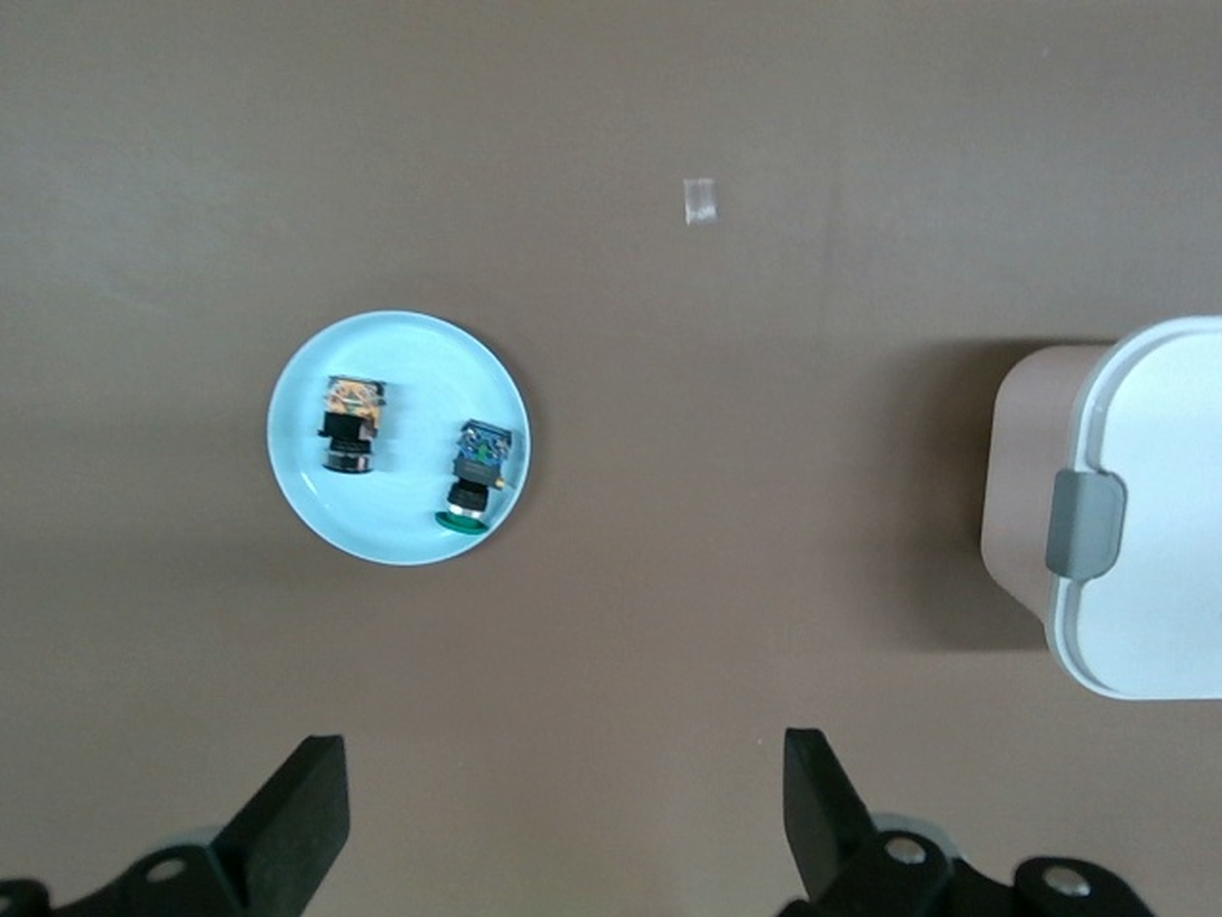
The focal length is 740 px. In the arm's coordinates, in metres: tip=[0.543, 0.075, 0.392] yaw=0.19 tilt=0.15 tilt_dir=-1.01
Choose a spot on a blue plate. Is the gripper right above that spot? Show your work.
Blue plate: pixel (443, 381)
Going straight down, the gripper lands at: (574, 433)
Error right in the picture ≈ -0.093 m
Error up in the picture ≈ 0.041 m
Picture right, in the arm's axes = (cos(yaw), sin(yaw)) = (cos(0.19), sin(0.19)) = (0.982, 0.189)
Picture up, in the arm's axes = (-sin(yaw), cos(yaw)) = (-0.189, 0.982)
Move = error right × picture right + error up × picture up = -0.093 × (0.982, 0.189) + 0.041 × (-0.189, 0.982) = (-0.099, 0.023) m
Goal = tip + move = (0.543, 0.075) + (-0.099, 0.023) = (0.444, 0.098) m
Length of the move = √((-0.099)² + 0.023²) = 0.102 m
Lined up (within 0.02 m)? 0.102 ≥ 0.02, so no
